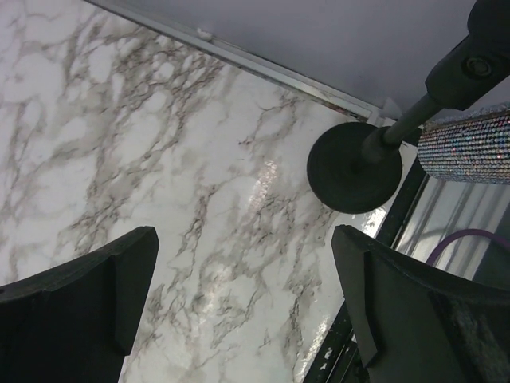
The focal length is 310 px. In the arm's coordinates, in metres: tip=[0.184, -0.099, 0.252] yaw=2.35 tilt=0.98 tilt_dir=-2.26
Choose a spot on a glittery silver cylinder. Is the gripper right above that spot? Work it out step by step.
Glittery silver cylinder: pixel (468, 149)
Going straight down, the gripper lands at: (283, 229)
Error right in the image ≈ 0.109 m
Error up in the image ≈ 0.039 m
Image right, in the arm's axes = (cos(yaw), sin(yaw)) = (cos(2.35), sin(2.35)) = (-0.703, 0.711)
Image up, in the arm's axes = (-sin(yaw), cos(yaw)) = (-0.711, -0.703)
Move = error right * image right + error up * image up = 0.109 * (-0.703, 0.711) + 0.039 * (-0.711, -0.703) = (-0.104, 0.050) m
Target = tip + move = (0.184, -0.099) + (-0.104, 0.050) = (0.080, -0.049) m
Length of the move = sqrt((-0.104)^2 + 0.050^2) = 0.115 m
Lined up (within 0.02 m)? 0.115 >= 0.02, so no
